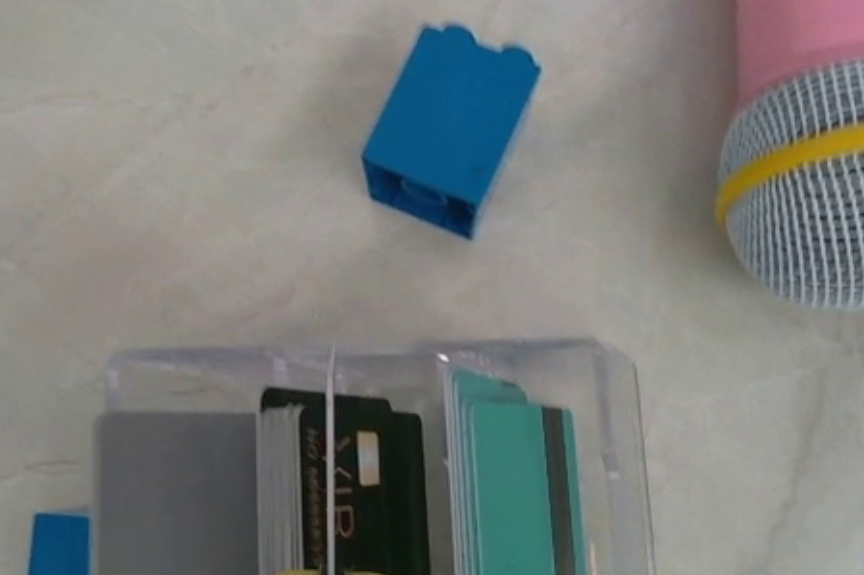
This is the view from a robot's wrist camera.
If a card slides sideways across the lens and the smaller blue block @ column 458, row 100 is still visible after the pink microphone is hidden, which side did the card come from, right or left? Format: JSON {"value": "right"}
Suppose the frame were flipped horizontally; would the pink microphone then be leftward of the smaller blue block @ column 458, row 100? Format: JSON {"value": "yes"}
